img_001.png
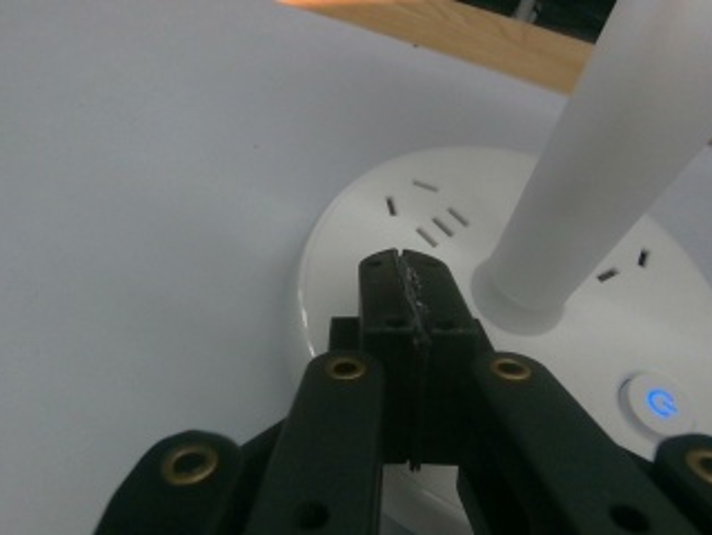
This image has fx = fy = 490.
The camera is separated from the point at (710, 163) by 8.3 inches.
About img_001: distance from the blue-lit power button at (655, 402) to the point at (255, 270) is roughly 4.6 inches
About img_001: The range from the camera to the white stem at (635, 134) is 2.9 inches.
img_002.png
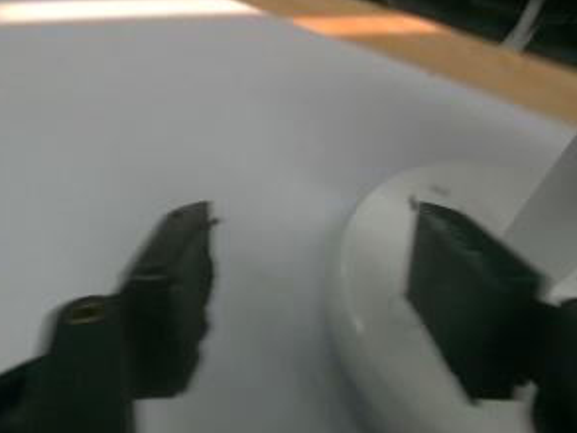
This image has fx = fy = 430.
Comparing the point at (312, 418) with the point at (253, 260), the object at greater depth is the point at (253, 260).
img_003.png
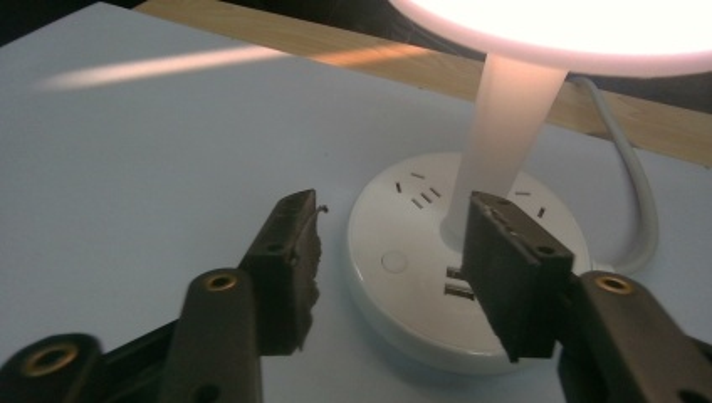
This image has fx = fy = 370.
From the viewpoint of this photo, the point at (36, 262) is 8.1 inches away.
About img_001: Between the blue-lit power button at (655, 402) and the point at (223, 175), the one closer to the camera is the blue-lit power button at (655, 402).
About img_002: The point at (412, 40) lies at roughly 13.0 inches from the camera.
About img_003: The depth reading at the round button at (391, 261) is 6.7 inches.
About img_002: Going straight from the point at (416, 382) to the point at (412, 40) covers 11.0 inches.
